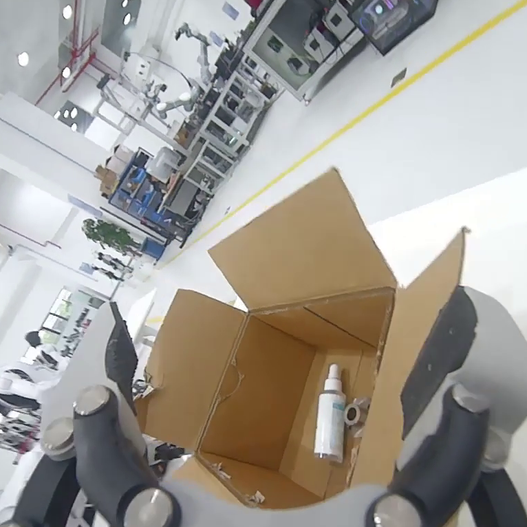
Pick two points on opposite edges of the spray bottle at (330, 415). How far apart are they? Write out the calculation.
Real span ≈ 13.9 cm
Edges: (328, 460), (333, 363)
Apparent span = sqrt((333 - 328)^2 + (460 - 363)^2) = 97 px
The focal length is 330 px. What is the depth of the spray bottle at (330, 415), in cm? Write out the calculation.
Distance = focal length * real span / apparent span = 330 * 13.9 / 97 = 47.3 cm
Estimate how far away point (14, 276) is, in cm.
721.9
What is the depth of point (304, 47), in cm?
304.7
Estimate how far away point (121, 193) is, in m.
6.178
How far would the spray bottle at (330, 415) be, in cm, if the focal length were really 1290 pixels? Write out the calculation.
Distance = focal length * real span / apparent span = 1290 * 13.9 / 97 = 184.9 cm
